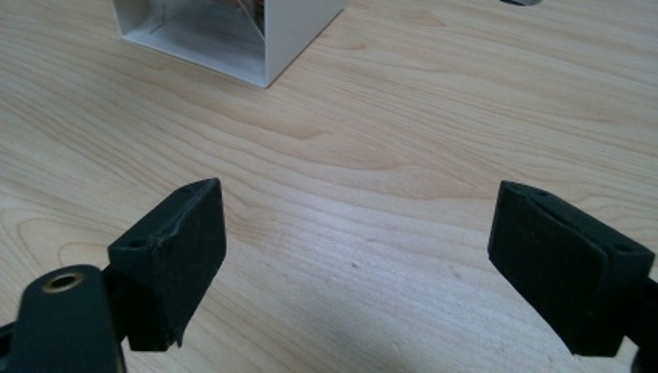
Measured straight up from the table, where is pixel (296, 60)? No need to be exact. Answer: about 0 millimetres
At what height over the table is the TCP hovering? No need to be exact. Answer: about 55 millimetres
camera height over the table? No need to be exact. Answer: about 151 millimetres
